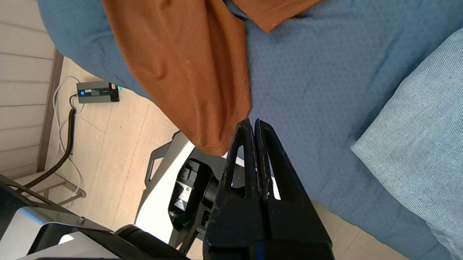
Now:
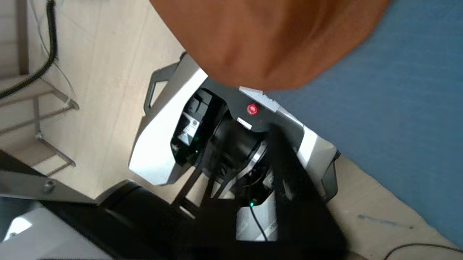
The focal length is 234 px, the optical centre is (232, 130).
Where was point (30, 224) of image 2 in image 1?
[72, 238]
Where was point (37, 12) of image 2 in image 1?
[61, 119]
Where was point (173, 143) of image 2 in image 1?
[170, 210]
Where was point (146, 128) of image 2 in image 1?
[146, 199]
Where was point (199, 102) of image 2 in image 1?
[190, 170]
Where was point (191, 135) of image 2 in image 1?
[186, 200]
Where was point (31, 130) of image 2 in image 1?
hidden
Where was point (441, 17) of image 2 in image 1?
[268, 94]
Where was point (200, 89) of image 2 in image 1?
[189, 159]
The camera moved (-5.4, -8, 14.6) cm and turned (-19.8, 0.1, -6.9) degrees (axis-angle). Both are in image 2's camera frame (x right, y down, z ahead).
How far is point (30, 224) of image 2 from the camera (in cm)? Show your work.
Match in image 1: (72, 238)
Lens distortion: small
Without the rotation = (72, 238) rotated by (19.8, -0.1, 6.9) degrees = (77, 133)
Parallax in y = 133 - 224 = -91 px
Pixels from centre = 133 - 130 = 3 px
Depth = (focal length * move down - pixels from centre * move ahead) / parallax = (234 * (-8) - 3 * 14.6) / (-91) = (-1872 - 43.8) / (-91) = -1915.8 / (-91) = 21.1 cm
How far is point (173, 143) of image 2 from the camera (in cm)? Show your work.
Match in image 1: (170, 210)
Lens distortion: small
Without the rotation = (170, 210) rotated by (19.8, -0.1, 6.9) degrees = (169, 119)
Parallax in y = 119 - 143 = -24 px
Pixels from centre = 119 - 130 = -11 px
Depth = (focal length * move down - pixels from centre * move ahead) / parallax = (234 * (-8) - (-11) * 14.6) / (-24) = (-1872 - (-160.6)) / (-24) = -1711.4 / (-24) = 71.3 cm
